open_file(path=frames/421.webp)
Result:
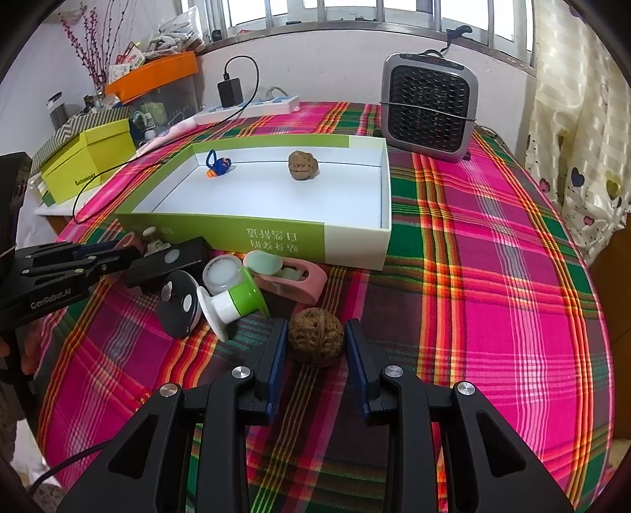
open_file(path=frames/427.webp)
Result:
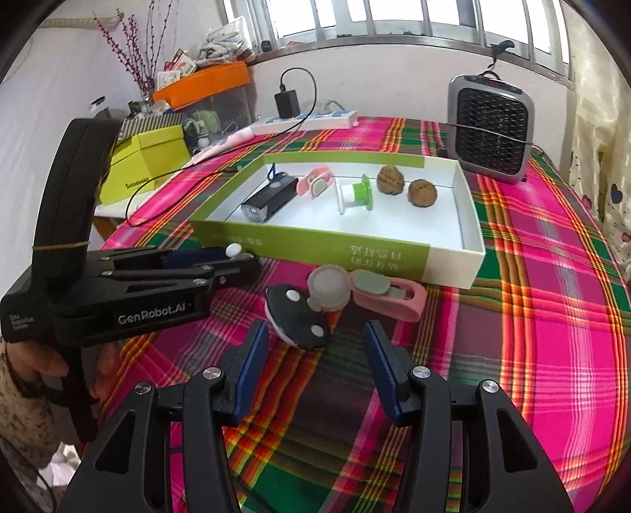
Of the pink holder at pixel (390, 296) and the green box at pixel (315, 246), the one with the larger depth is the green box.
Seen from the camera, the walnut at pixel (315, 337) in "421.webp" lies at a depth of 106 mm.
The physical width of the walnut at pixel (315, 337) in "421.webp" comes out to 26 mm.
